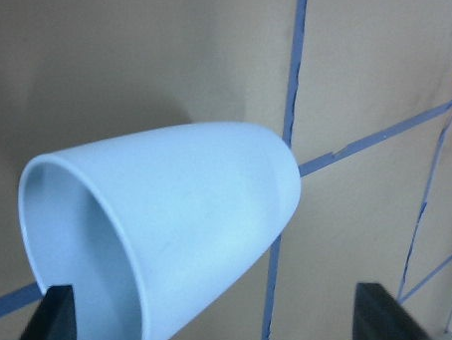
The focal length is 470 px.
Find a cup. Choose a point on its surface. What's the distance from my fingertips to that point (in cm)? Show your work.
Where the fingertips would meet: at (213, 291), depth ≈ 15.9 cm
Cup: at (150, 219), depth ≈ 14.5 cm
Ahead = object depth − fingertip depth = 14.5 − 15.9 = -1.4 cm
Right of the fingertips ≈ -2.1 cm
Down from the fingertips ≈ -2.6 cm
Straight-line distance = √(ahead² + right² + down²) = √((-1.4)² + (-2.1)² + (-2.6)²) = 3.6 cm
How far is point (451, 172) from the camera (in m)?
0.508
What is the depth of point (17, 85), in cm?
17.2
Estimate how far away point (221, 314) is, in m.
0.311
